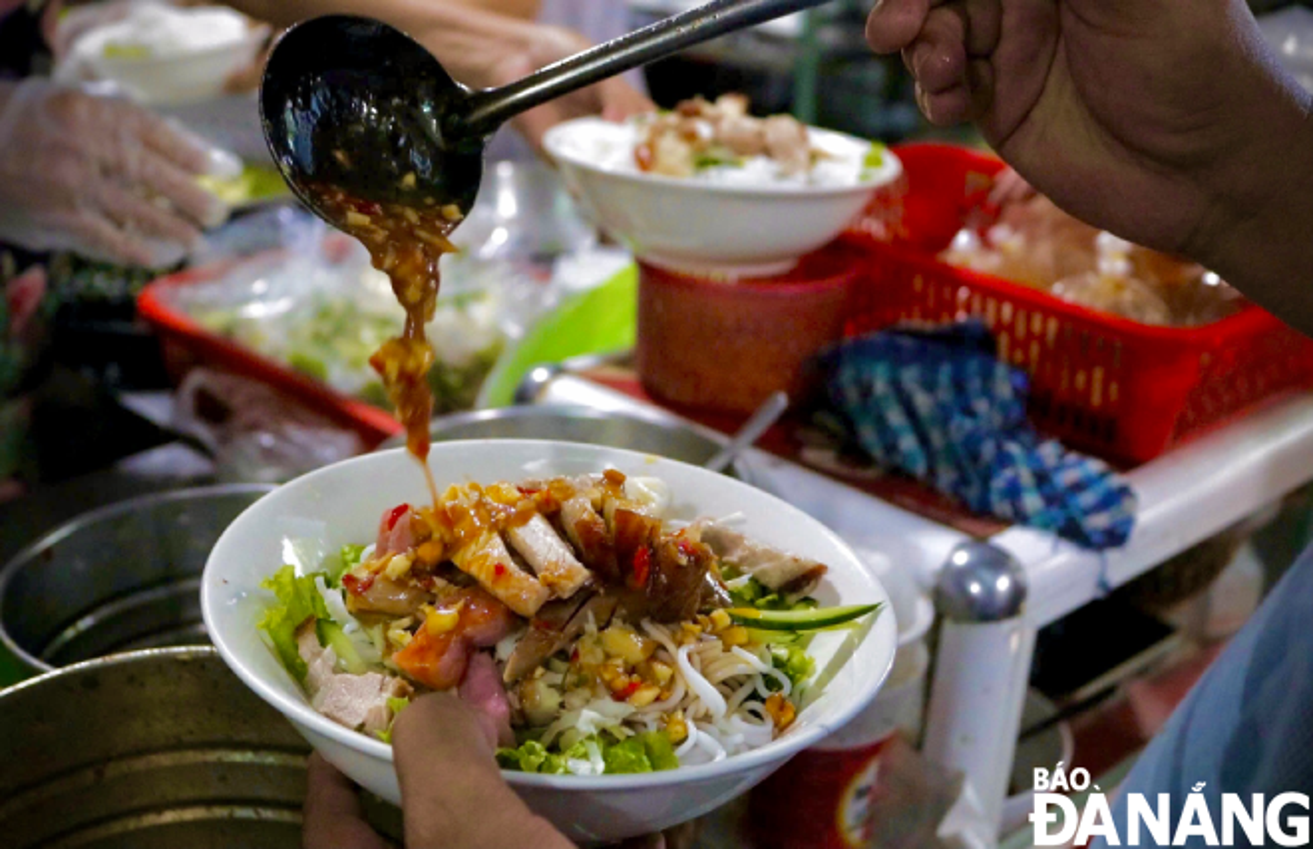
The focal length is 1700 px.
Determine whether the stainless steel pot near <585, 432> is positioned at a distance of less than 50 centimetres from the camera. Return JSON.
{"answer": false}
Camera-to-blue folded cloth near <971, 432> range, in cm? Round it. Return JSON.
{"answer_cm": 78}
So how far away from us is the bowl of noodles near <554, 619> in this picture, in cm? Round it. Return JSON.
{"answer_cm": 57}
Judging by depth only, is the spot at pixel <1154, 28> nearer to the viewer than the white ceramic bowl near <707, 205>? Return JSON.
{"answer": true}
